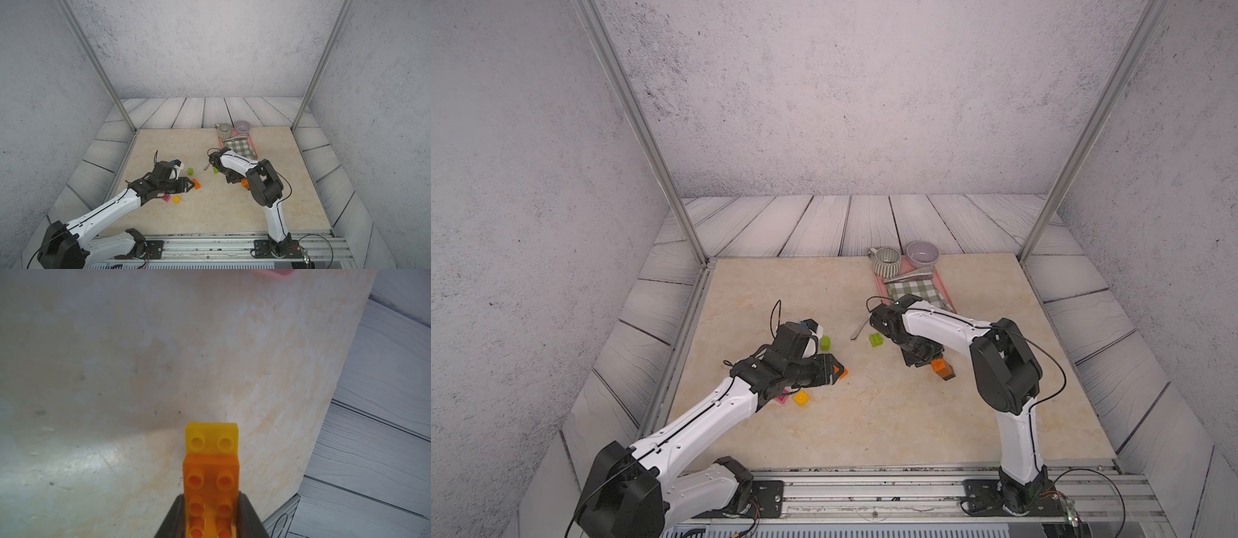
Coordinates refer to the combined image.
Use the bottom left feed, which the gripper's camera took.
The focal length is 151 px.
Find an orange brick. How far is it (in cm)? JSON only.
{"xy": [210, 473], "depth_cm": 8.1}
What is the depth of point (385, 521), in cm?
38.3
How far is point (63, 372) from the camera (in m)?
0.081
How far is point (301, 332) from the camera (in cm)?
20.0
